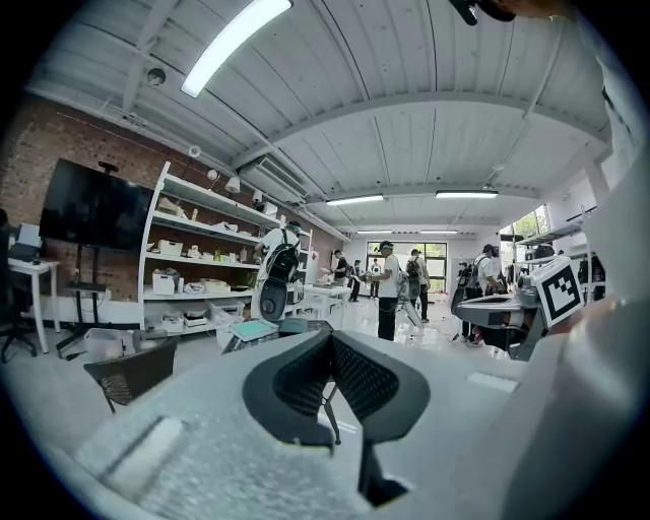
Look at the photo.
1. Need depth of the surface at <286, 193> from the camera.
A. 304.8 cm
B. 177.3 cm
A
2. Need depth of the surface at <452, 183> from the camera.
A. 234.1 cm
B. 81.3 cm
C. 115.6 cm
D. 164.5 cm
A
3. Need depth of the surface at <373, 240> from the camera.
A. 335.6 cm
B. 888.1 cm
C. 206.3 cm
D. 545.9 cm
D
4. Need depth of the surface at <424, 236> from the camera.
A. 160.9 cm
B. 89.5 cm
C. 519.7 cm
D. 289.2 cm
C
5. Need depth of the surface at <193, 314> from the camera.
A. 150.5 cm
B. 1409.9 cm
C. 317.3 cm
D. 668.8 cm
A
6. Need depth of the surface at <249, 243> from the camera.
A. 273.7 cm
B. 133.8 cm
A
